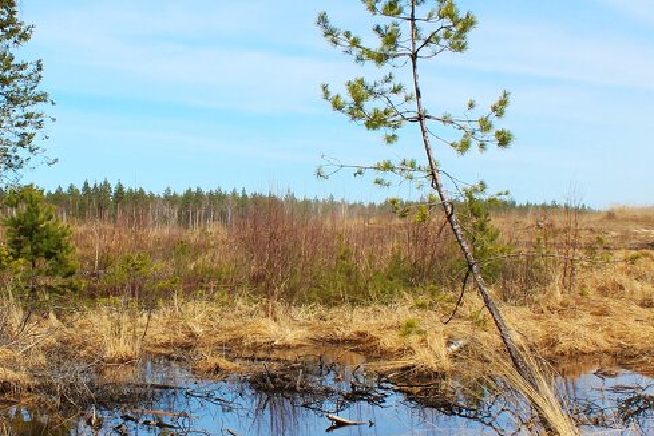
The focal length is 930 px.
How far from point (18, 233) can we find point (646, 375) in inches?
322

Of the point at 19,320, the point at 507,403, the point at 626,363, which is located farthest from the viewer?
the point at 626,363

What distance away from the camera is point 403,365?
35.2 ft

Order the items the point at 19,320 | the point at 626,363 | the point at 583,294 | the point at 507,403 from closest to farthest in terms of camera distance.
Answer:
the point at 507,403 → the point at 19,320 → the point at 626,363 → the point at 583,294

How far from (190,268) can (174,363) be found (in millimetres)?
4880

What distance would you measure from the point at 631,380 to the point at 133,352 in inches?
217

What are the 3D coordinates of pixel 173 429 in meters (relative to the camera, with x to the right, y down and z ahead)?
(-1.27, 1.73, 7.56)

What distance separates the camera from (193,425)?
782 cm

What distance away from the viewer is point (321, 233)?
16127 mm

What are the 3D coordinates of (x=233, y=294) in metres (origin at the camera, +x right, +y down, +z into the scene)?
(-1.52, 1.22, 14.78)

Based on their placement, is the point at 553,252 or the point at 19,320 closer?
the point at 19,320

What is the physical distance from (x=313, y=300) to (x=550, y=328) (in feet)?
11.4

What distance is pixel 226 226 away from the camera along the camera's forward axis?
1816 cm

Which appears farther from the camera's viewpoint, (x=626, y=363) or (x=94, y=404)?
(x=626, y=363)

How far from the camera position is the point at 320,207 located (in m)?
18.1

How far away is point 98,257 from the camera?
1659cm

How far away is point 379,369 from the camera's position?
35.6 ft

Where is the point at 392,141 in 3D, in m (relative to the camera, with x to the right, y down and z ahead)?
(0.41, -0.52, 6.36)

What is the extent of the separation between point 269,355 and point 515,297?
544 centimetres

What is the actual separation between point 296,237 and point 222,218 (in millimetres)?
5105

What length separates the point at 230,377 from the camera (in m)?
10.2

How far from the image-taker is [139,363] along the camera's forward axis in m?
10.7
